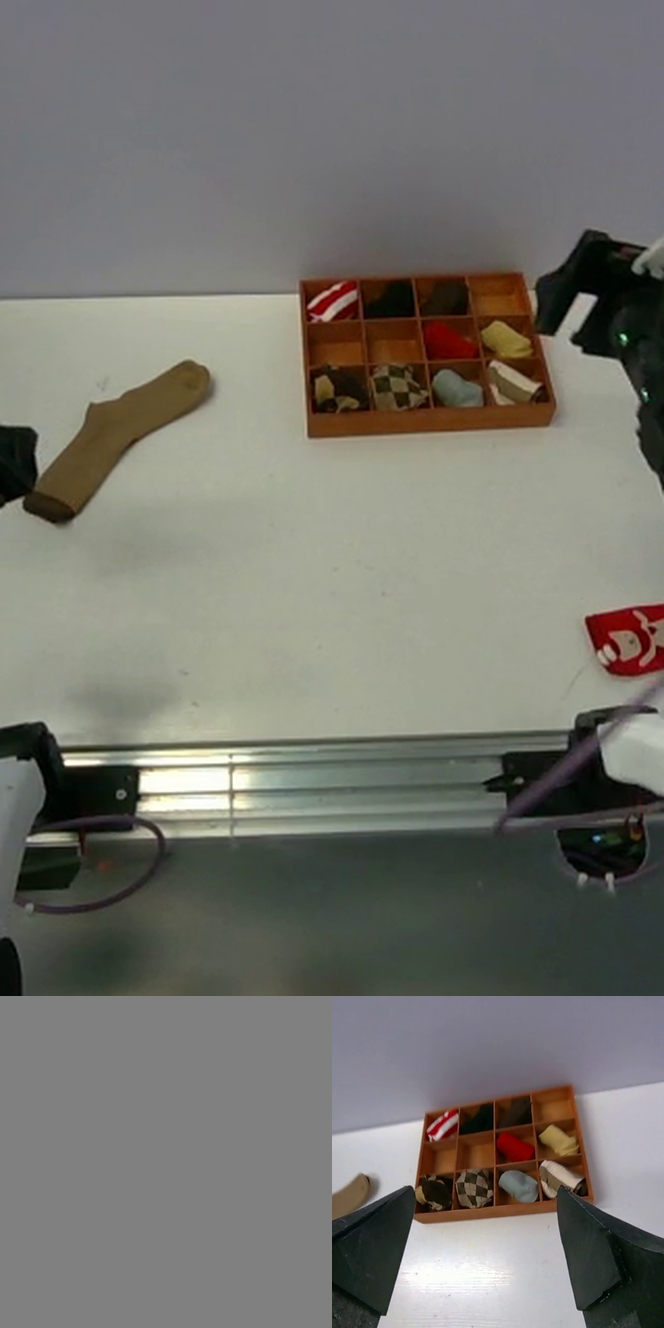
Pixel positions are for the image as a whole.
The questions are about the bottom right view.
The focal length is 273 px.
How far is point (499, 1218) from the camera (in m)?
0.53
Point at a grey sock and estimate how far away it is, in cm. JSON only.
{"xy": [517, 1185], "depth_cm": 50.3}
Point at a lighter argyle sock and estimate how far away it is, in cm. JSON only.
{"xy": [473, 1187], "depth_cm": 51.1}
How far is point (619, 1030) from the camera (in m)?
0.46
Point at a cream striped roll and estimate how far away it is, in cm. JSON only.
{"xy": [561, 1177], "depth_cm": 48.5}
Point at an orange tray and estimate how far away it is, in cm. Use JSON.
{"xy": [502, 1211], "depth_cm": 50.7}
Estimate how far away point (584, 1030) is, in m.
0.47
